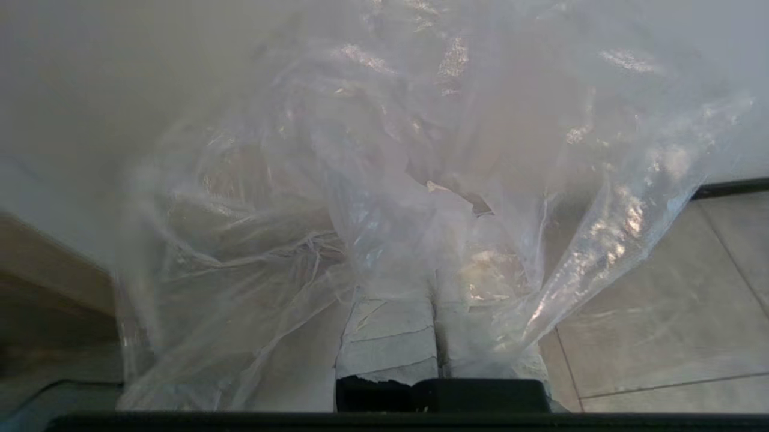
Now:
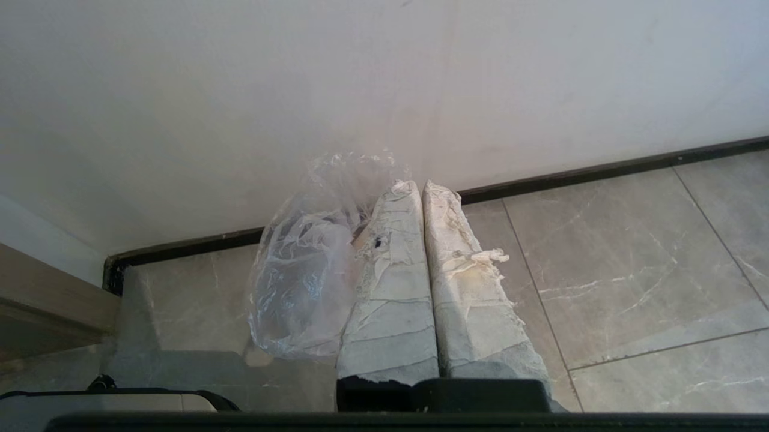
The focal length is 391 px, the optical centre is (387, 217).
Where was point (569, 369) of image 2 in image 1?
[581, 397]
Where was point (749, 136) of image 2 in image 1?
out of view
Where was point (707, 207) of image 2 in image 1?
[730, 242]
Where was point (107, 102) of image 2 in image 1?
[160, 120]
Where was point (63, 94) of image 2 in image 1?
[123, 112]
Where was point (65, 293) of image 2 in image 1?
[105, 290]
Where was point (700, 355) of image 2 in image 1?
[717, 393]
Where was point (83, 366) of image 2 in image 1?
[116, 360]
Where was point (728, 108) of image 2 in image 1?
[755, 146]
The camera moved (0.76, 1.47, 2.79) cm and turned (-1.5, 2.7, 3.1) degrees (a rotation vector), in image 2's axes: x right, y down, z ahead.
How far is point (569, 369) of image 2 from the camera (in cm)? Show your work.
Match in image 1: (581, 397)
Lens distortion: small
Without the rotation = (581, 397) rotated by (1.5, -2.7, -3.1) degrees = (565, 371)
Shift in x = 565 - 569 = -4 px, too small to triangulate
Depth by eye ≈ 64.9 cm
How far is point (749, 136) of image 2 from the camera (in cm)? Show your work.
Match in image 1: out of view, so can't triangulate
Depth by eye ≈ 85.6 cm
